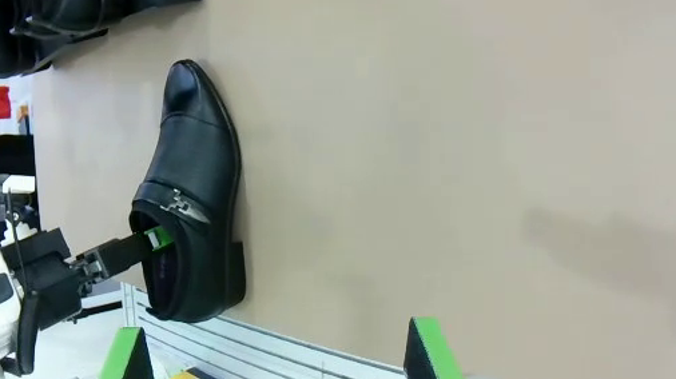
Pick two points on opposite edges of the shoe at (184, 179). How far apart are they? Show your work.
Actual span ≈ 27.3 cm
Edges: (180, 62), (190, 322)
Apparent span = √((190 − 180)² + (322 − 62)²) = 260 px
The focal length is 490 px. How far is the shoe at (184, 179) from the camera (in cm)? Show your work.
Depth = focal length × actual span ÷ apparent span = 490 × 27.3 ÷ 260 = 51.5 cm
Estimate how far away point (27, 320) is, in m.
0.398
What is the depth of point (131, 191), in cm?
65.2
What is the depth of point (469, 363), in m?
0.345
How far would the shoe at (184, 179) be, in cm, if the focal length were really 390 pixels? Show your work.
Depth = focal length × actual span ÷ apparent span = 390 × 27.3 ÷ 260 = 41.0 cm
